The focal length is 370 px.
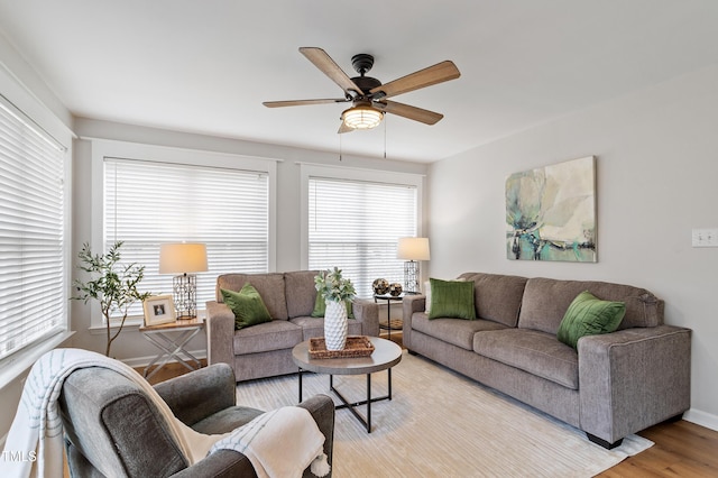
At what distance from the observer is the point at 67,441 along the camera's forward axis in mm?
1297

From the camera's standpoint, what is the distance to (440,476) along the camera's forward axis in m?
2.01

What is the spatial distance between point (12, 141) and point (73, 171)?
123 cm

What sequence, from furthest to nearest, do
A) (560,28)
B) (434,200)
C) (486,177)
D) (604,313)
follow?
1. (434,200)
2. (486,177)
3. (604,313)
4. (560,28)

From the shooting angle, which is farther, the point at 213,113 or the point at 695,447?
the point at 213,113

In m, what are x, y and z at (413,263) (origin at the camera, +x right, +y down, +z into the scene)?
(0.78, 0.34, 5.27)

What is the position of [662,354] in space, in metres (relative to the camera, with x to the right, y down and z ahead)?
(2.01, 0.76, 2.45)

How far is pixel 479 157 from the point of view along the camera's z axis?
455 centimetres

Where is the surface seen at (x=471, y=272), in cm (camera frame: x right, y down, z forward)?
(140, 41, 459)

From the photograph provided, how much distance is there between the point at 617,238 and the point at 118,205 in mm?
4677

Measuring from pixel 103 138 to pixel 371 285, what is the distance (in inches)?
136

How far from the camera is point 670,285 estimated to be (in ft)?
9.07

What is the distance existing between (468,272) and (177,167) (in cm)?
360

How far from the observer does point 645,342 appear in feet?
7.78

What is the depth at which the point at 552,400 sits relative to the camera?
2.54m

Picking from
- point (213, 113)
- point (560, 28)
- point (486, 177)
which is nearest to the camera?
point (560, 28)

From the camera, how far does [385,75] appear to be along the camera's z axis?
2.67 meters

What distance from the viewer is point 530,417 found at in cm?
265

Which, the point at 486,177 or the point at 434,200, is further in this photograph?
the point at 434,200

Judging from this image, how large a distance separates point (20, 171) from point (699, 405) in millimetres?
4982

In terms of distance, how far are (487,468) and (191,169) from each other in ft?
12.6

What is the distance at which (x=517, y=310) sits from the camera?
141 inches

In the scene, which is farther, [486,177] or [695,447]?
[486,177]
